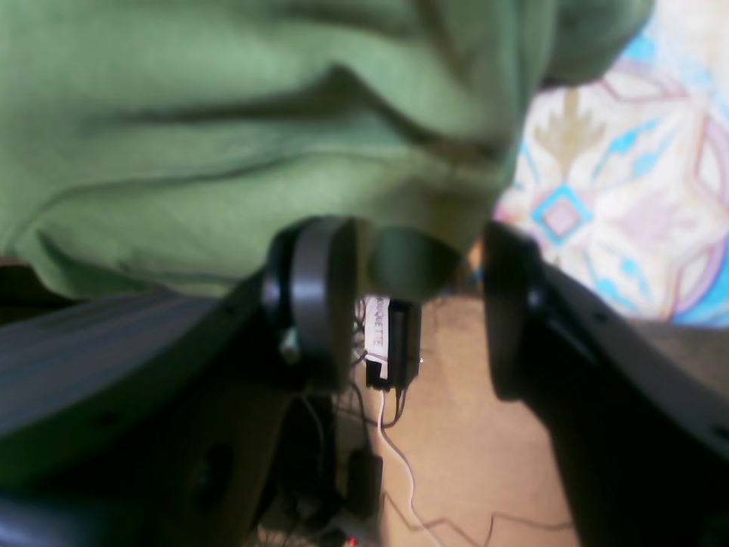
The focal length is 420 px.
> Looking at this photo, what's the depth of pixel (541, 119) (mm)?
104 mm.
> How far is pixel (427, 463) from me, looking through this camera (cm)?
105.5 cm.
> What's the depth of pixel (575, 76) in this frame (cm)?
9.8 cm.
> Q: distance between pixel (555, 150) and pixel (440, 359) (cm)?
91.0 cm.
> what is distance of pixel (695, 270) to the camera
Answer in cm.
9.7 cm.
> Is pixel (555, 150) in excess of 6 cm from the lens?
Yes.
